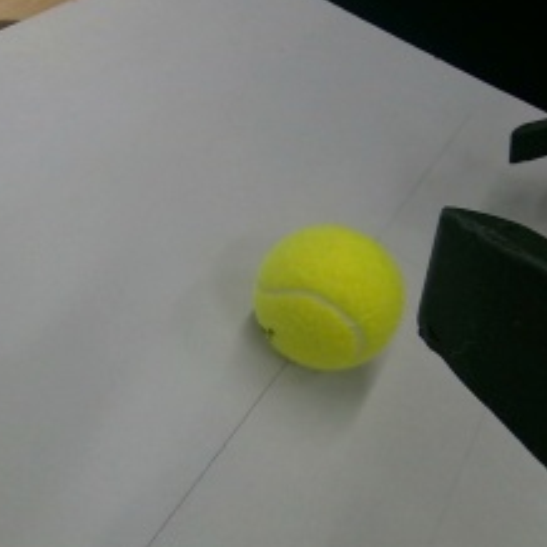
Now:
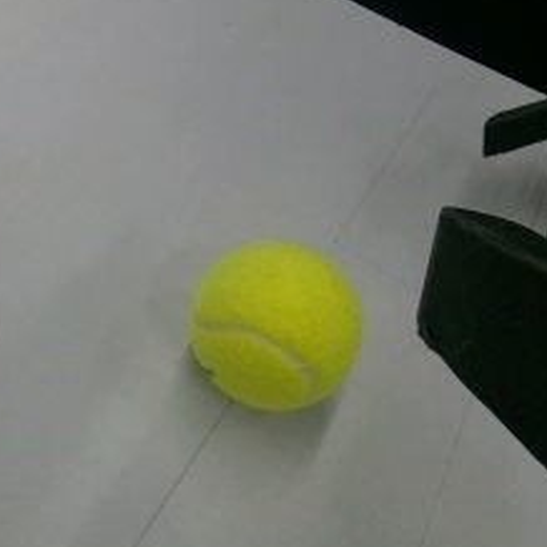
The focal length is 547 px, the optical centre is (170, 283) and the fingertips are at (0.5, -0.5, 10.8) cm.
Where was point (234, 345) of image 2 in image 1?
[295, 304]
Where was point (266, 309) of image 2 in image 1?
[324, 275]
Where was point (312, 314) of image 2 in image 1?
[363, 281]
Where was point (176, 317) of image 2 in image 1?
[237, 292]
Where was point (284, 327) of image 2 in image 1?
[340, 290]
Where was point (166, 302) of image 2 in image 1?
[226, 280]
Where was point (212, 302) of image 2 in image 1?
[276, 270]
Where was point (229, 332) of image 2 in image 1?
[291, 294]
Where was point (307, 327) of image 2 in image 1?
[359, 291]
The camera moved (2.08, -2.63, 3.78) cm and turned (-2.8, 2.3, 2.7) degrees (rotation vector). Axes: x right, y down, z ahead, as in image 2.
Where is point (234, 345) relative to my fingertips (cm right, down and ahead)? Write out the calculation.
Same point in image 1: (295, 304)
Lens distortion: small
With the camera's turn undone = (295, 304) rotated by (2.8, -2.3, -2.7) degrees = (272, 272)
Disparity in y = 272 - 345 = -73 px
Pixels from centre = 272 - 283 = -11 px
Depth = (focal length * move down - pixels from centre * move ahead) / disparity = (547 * (-2.63) - (-11) * 3.78) / (-73) = (-1438.61 - (-41.58)) / (-73) = -1397.03 / (-73) = 19.1 cm
Right of the camera = (x - centre x) * depth / focal length = (234 - 170) * 19.1 / 547 = 2.2 cm
Down from the camera = (y - centre y) * depth / focal length = (345 - 283) * 19.1 / 547 = 2.2 cm
Offset = (right, down, depth) - fingertips = (2.2, 2.2, 19.1) - (0.5, -0.5, 10.8) = (1.7, 2.7, 8.3) cm
Between the fingers? no
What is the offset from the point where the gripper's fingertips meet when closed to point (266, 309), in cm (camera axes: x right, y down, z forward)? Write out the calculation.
Same point in image 1: (324, 275)
Lens distortion: small
With the camera's turn undone = (324, 275) rotated by (2.8, -2.3, -2.7) degrees = (300, 242)
Disparity in y = 242 - 309 = -67 px
Pixels from centre = 242 - 283 = -41 px
Depth = (focal length * move down - pixels from centre * move ahead) / disparity = (547 * (-2.63) - (-41) * 3.78) / (-67) = (-1438.61 - (-154.98)) / (-67) = -1283.63 / (-67) = 19.2 cm
Right of the camera = (x - centre x) * depth / focal length = (266 - 170) * 19.2 / 547 = 3.4 cm
Down from the camera = (y - centre y) * depth / focal length = (309 - 283) * 19.2 / 547 = 0.9 cm
Offset = (right, down, depth) - fingertips = (3.4, 0.9, 19.2) - (0.5, -0.5, 10.8) = (2.9, 1.4, 8.4) cm
Between the fingers? no
